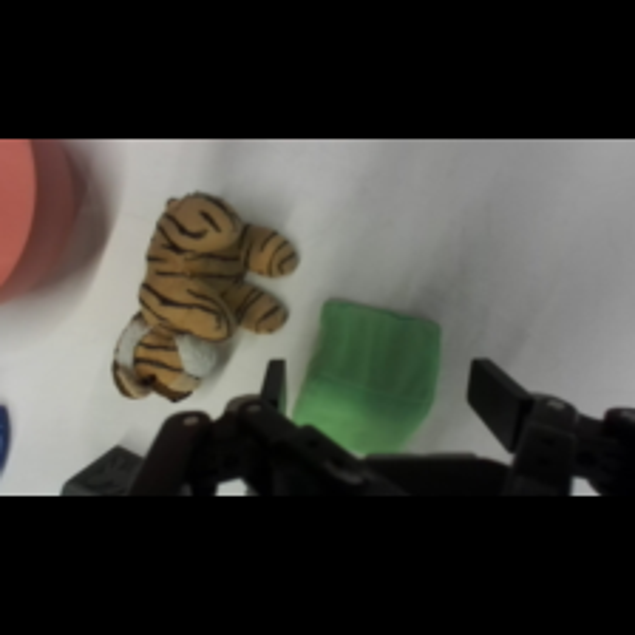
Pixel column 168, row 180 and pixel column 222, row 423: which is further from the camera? Pixel column 168, row 180
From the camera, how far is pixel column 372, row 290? Approximately 239 mm
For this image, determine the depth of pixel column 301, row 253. Approximately 241 mm
